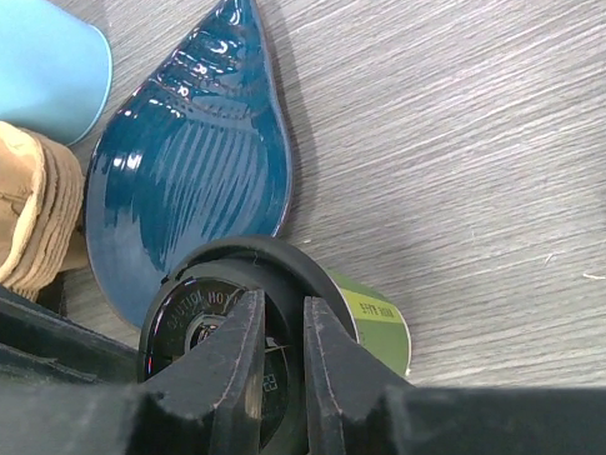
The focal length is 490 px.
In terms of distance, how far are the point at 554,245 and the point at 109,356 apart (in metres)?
0.196

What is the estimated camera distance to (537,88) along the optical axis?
238 millimetres

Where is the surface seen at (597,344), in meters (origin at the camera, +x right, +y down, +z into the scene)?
(0.129, 0.051, 0.213)

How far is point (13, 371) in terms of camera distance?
0.131 meters

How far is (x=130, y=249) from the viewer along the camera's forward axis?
32.1 centimetres

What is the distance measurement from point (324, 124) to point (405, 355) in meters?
0.138

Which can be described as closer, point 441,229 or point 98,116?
point 441,229

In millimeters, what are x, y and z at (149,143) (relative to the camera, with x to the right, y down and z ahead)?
(-103, -56, 328)

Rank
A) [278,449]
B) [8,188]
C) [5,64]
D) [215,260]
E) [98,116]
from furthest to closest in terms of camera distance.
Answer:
[98,116] > [8,188] > [5,64] > [215,260] > [278,449]

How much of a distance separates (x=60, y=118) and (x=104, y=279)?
140 millimetres

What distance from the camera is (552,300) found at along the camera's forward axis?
223 mm

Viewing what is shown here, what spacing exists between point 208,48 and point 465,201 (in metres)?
0.180

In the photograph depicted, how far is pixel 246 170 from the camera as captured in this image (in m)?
0.292

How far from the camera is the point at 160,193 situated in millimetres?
324

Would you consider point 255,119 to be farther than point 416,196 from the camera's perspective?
Yes

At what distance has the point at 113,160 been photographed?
33.3cm

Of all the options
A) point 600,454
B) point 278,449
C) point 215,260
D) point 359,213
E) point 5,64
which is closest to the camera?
point 600,454

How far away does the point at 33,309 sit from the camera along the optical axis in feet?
0.548

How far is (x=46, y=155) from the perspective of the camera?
12.13 inches

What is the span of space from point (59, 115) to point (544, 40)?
1.067 feet

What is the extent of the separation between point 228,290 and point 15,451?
0.416 feet

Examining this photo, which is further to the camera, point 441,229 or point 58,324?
point 441,229

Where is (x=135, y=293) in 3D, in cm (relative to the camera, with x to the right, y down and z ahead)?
(-10.7, 4.2, 30.7)
